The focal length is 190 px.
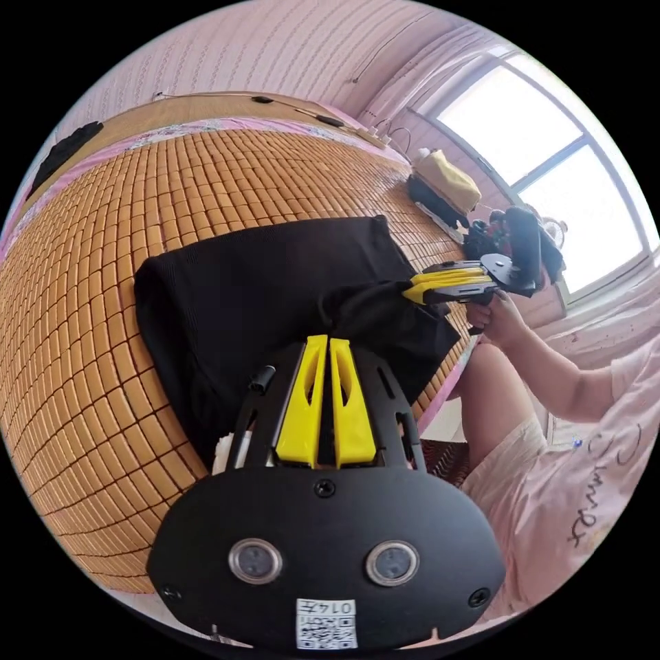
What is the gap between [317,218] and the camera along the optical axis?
0.308 metres

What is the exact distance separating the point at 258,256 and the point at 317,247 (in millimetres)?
98

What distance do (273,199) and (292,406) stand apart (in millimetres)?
388

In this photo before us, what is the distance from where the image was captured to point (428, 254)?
49.3 cm

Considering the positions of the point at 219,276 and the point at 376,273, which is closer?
the point at 219,276

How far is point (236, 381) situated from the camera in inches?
7.44

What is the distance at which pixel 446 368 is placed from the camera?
368mm

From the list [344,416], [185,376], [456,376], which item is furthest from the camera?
[456,376]

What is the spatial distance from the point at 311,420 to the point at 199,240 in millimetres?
272

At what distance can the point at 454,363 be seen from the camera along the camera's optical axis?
0.392 m

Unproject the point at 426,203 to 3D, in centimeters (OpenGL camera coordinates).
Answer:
(37.3, 52.3, -60.1)

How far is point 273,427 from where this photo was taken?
0.219 ft

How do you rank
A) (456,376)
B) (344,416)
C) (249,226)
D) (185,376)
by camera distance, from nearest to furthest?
(344,416) < (185,376) < (249,226) < (456,376)

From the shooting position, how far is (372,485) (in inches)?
1.81

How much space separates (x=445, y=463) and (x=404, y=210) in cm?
76.6

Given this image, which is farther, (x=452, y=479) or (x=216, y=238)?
(x=452, y=479)

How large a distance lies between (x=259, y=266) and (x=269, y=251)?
29mm

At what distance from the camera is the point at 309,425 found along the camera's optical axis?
0.069 m

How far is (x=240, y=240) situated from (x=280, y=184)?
0.212 metres

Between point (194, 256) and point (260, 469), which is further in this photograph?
point (194, 256)

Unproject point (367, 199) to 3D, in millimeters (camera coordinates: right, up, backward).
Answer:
(98, 377, -449)

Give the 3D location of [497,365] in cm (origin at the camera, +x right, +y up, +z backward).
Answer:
(47.5, -8.1, -43.1)

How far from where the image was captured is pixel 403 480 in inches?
1.84
